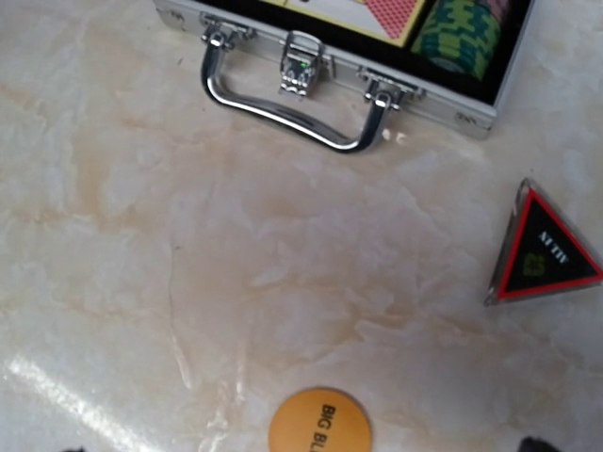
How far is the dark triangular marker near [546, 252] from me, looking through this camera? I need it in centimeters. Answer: 22.0 centimeters
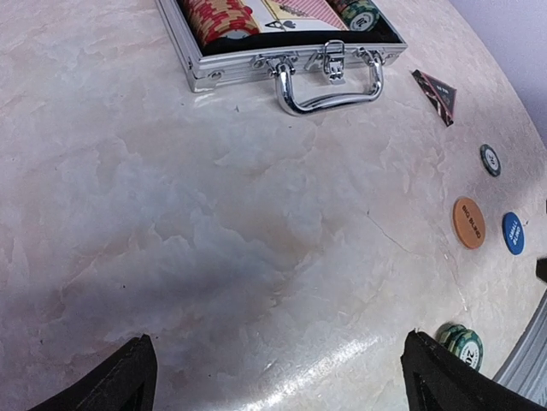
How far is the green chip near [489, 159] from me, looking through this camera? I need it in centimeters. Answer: 28.4 centimeters
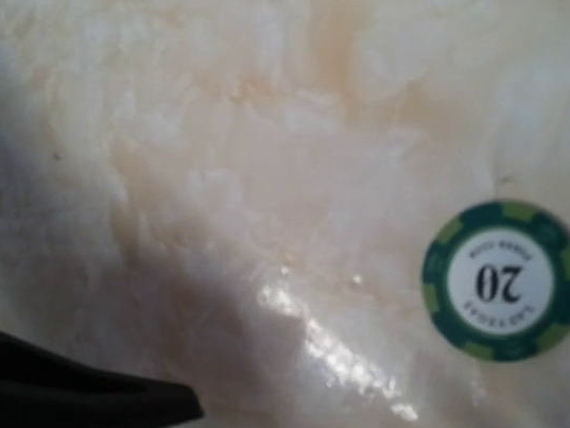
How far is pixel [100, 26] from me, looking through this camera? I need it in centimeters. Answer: 21.8 centimeters
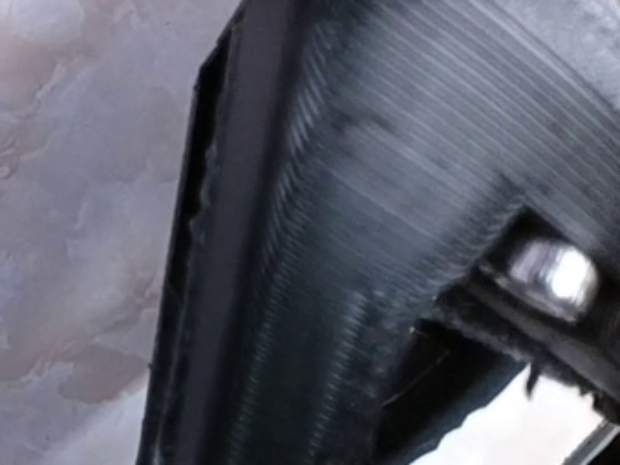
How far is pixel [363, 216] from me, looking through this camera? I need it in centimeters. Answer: 3.4 centimeters
